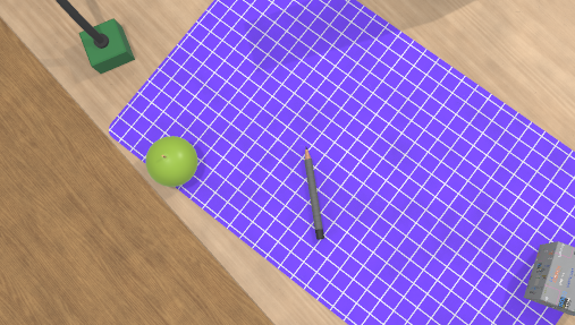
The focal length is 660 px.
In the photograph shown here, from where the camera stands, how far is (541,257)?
80.1 cm

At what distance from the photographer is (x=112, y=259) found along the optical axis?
1605mm

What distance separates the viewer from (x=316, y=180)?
87.7 centimetres

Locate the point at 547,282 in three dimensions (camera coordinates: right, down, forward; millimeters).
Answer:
(297, 138, 745)

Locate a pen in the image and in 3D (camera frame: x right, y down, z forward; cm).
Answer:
[313,196], at (3.4, 4.4, 86.3)

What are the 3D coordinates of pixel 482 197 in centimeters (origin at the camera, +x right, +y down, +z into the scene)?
(25.4, 4.6, 84.9)

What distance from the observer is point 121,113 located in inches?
36.32

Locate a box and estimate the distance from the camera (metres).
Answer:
[567, 279], 0.743 metres

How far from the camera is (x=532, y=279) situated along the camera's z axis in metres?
0.809

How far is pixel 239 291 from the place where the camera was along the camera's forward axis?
5.113 ft

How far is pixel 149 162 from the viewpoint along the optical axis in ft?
2.790

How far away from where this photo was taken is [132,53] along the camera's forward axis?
930mm
